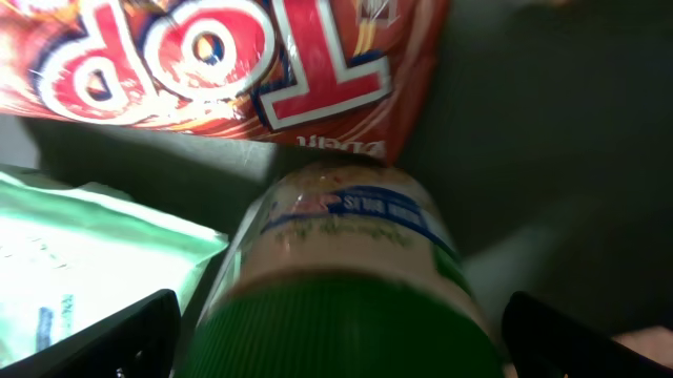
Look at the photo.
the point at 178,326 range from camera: 4.0 in.
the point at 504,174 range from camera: 4.3 in.
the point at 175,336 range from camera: 3.9 in.
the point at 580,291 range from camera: 5.0 in.
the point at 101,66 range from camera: 3.4 in.
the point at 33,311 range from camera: 4.7 in.
